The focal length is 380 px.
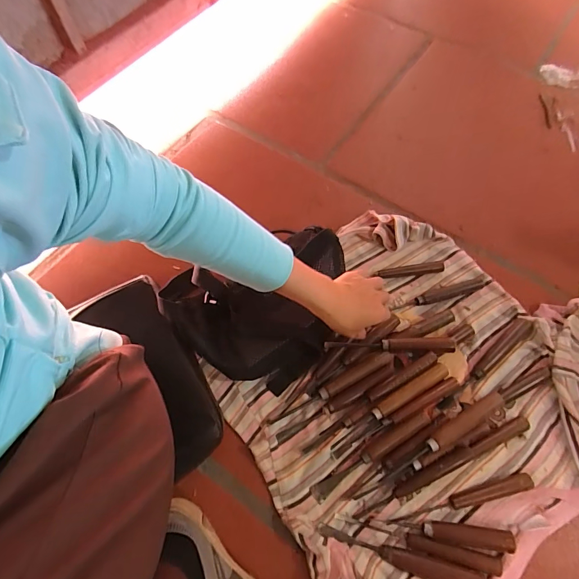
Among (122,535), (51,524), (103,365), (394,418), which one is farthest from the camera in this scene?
(394,418)

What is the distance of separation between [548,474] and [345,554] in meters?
0.29

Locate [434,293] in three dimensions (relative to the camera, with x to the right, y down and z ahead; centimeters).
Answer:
(23.3, 0.6, 60.9)

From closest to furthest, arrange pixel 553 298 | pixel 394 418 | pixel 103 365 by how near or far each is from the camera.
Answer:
pixel 103 365 → pixel 394 418 → pixel 553 298

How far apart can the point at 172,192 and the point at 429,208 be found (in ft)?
2.18

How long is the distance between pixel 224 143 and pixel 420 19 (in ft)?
2.96

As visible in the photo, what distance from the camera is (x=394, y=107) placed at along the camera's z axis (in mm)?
876

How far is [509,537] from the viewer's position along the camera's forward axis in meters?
0.45

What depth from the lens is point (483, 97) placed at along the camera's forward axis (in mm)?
912

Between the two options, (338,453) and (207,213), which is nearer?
(207,213)

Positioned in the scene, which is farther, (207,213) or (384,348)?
(384,348)

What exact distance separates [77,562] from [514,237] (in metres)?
0.84

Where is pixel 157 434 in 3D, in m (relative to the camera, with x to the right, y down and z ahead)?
(-0.110, 0.121, 0.316)

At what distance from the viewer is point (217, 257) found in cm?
34.3

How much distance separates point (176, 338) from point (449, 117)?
804mm

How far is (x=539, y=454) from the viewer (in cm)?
51.2

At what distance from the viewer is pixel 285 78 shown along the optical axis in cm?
88.0

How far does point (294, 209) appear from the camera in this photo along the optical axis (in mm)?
737

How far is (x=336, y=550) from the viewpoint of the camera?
0.43 meters

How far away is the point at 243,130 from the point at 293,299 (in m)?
0.53

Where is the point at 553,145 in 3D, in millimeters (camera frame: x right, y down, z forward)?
(581, -316, 835)

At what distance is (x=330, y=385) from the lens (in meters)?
0.53

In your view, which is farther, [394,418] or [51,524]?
[394,418]
